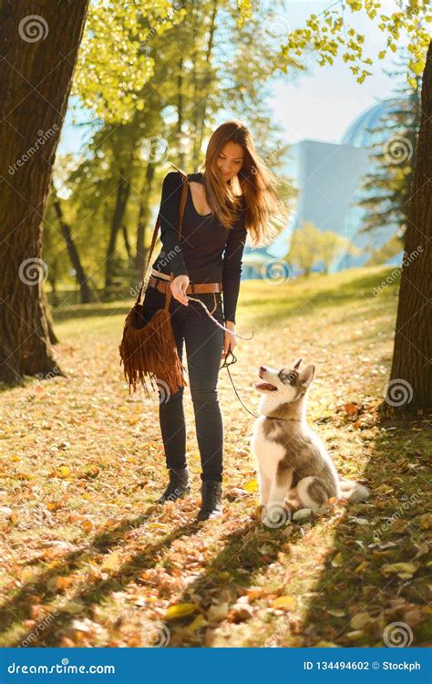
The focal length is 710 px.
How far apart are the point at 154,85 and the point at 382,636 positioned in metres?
20.5

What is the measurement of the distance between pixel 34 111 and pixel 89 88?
14.3 ft

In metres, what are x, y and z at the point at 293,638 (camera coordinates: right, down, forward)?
(0.35, 1.35, 3.21)

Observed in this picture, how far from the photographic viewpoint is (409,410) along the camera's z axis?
6.65 meters

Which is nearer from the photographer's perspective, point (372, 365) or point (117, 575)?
point (117, 575)

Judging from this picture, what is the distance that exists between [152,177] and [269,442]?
76.7 ft

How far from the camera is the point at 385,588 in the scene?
3551 mm

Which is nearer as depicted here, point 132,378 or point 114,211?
point 132,378

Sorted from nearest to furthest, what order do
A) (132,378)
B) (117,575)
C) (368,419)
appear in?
(117,575) < (132,378) < (368,419)

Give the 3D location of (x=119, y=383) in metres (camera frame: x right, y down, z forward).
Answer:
(-1.40, 0.60, 10.26)

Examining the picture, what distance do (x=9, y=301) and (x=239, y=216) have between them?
4.75m

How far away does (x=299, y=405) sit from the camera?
4574 millimetres

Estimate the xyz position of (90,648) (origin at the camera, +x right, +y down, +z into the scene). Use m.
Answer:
(-0.56, 1.38, 3.17)

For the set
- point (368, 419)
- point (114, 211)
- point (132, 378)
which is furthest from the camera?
point (114, 211)

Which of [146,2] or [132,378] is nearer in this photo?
[132,378]

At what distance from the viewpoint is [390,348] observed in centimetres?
1190

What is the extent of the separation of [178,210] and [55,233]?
27694mm

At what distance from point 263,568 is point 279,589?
0.29 meters

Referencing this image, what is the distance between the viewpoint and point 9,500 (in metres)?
5.23

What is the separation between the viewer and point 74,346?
572 inches

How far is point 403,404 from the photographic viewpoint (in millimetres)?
6703

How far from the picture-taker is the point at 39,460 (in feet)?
20.5

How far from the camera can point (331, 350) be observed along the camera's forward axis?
13.0 meters
